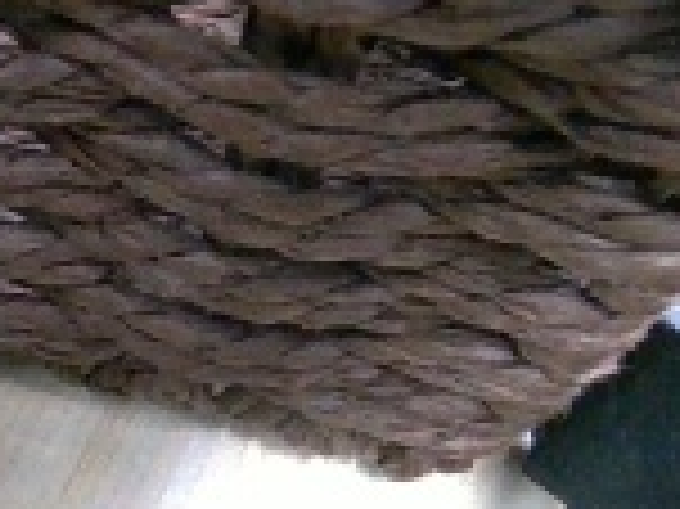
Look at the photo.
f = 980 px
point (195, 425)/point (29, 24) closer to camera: Point (29, 24).
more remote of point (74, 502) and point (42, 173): Point (74, 502).
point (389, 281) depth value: 8.4 cm.
